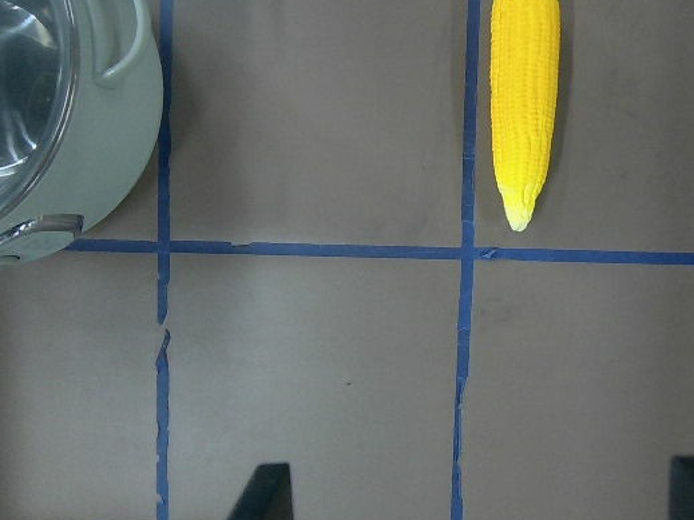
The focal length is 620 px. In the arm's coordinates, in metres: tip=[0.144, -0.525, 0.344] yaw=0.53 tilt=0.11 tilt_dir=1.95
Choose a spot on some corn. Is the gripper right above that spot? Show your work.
Corn: pixel (524, 18)
Going straight down, the gripper lands at: (443, 323)
Offset right in the picture ~ 0.063 m
Offset up in the picture ~ 0.224 m
Picture right, in the arm's axes = (cos(yaw), sin(yaw)) = (cos(0.53), sin(0.53)) = (0.863, 0.506)
Picture up, in the arm's axes = (-sin(yaw), cos(yaw)) = (-0.506, 0.863)
Move = offset right * picture right + offset up * picture up = 0.063 * (0.863, 0.506) + 0.224 * (-0.506, 0.863) = (-0.059, 0.225) m
New position = tip + move = (0.144, -0.525) + (-0.059, 0.225) = (0.085, -0.300) m
Distance to move = sqrt((-0.059)**2 + 0.225**2) = 0.233 m
Lined up (within 0.02 m)? 0.233 >= 0.02, so no
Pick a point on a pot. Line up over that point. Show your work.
Pot: pixel (82, 80)
Going straight down, the gripper lands at: (443, 323)
Offset right in the picture ~ -0.210 m
Offset up in the picture ~ 0.162 m
Picture right, in the arm's axes = (cos(yaw), sin(yaw)) = (cos(0.53), sin(0.53)) = (0.863, 0.506)
Picture up, in the arm's axes = (-sin(yaw), cos(yaw)) = (-0.506, 0.863)
Move = offset right * picture right + offset up * picture up = -0.210 * (0.863, 0.506) + 0.162 * (-0.506, 0.863) = (-0.263, 0.034) m
New position = tip + move = (0.144, -0.525) + (-0.263, 0.034) = (-0.119, -0.491) m
Distance to move = sqrt((-0.263)**2 + 0.034**2) = 0.265 m
Lined up before the move (within 0.02 m)? 0.265 >= 0.02, so no
